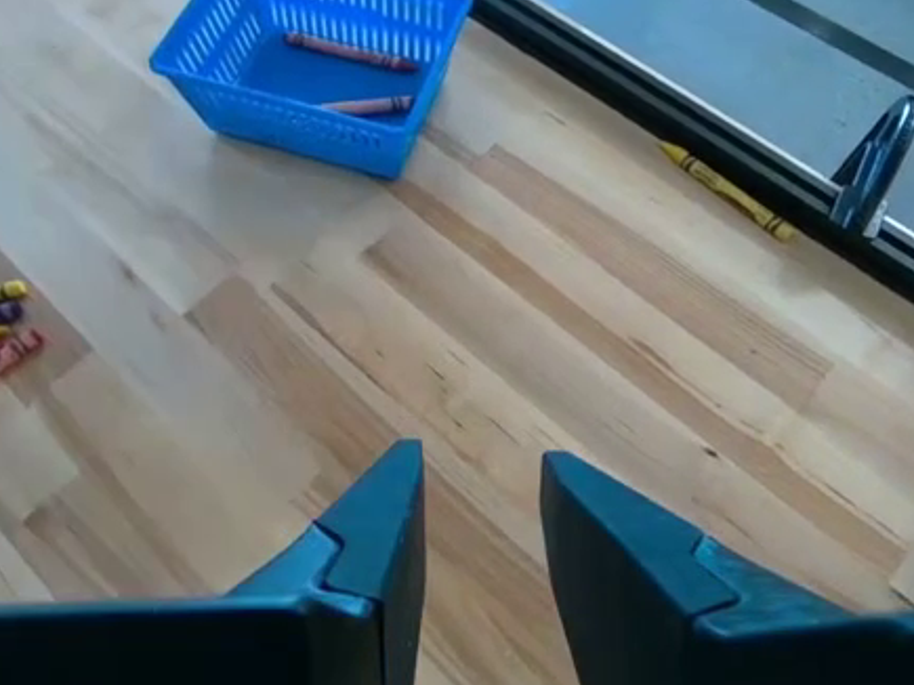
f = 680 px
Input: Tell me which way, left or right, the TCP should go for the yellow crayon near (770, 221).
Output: Right.
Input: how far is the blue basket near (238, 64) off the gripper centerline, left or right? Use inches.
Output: Left by 5.3 in.
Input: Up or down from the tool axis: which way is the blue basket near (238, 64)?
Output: Up.
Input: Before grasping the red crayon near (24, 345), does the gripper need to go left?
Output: Yes.
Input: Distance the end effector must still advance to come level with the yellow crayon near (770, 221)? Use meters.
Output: 0.294 m.
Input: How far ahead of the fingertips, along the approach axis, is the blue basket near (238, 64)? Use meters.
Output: 0.370 m.
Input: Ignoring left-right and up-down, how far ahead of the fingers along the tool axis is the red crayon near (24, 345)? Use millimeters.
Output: 243 mm.
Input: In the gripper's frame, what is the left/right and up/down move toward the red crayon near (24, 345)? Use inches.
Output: Left by 9.0 in / down by 2.6 in.
